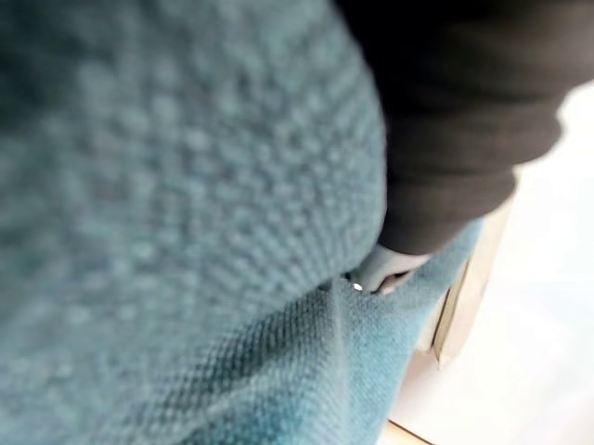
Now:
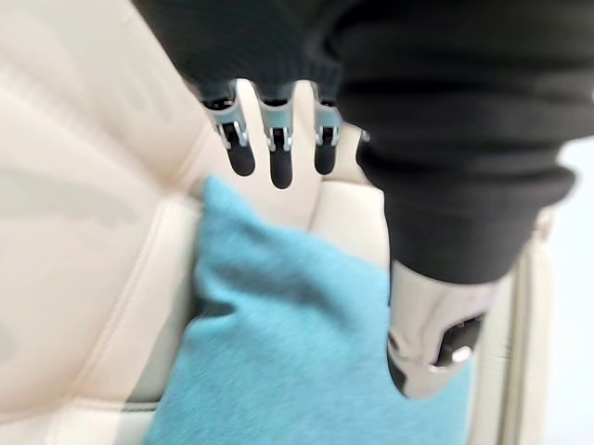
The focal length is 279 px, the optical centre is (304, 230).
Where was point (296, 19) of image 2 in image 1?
moved
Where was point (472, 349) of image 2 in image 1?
moved
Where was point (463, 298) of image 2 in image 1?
moved
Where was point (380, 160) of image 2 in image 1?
on the gripper
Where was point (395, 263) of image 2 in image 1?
on the gripper
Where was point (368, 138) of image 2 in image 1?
on the gripper
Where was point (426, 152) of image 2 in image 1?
on the gripper
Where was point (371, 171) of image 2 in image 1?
on the gripper
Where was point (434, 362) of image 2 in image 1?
on the gripper
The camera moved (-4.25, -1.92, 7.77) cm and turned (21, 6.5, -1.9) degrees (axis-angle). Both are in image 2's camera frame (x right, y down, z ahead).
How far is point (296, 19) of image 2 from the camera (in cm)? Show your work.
Same point in image 1: it moved, so can't triangulate
Depth by eye ≈ 5.5 cm
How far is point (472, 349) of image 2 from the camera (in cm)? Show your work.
Same point in image 1: it moved, so can't triangulate
Depth by eye ≈ 7.3 cm
